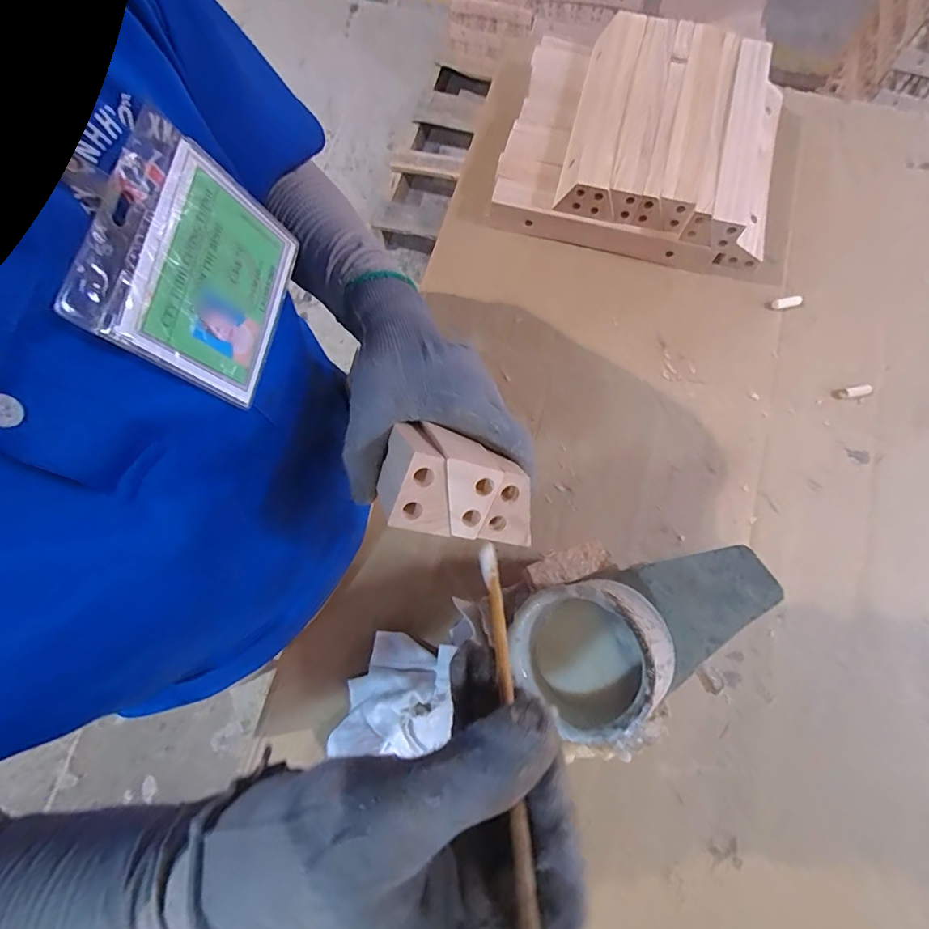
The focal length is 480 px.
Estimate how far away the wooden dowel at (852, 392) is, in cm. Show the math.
Opposite edges: (831, 396), (874, 390)
Physical size ≈ 4.5 cm
Apparent size = √((874 - 831)² + (396 - 390)²) = 43 px
Depth = focal length · physical size / apparent size = 480 · 4.5 / 43 = 50.2 cm
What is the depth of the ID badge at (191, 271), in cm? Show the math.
Opposite edges: (62, 180), (287, 292)
Physical size ≈ 11.2 cm
Apparent size = √((287 - 62)² + (292 - 180)²) = 251 px
Depth = focal length · physical size / apparent size = 480 · 11.2 / 251 = 21.4 cm
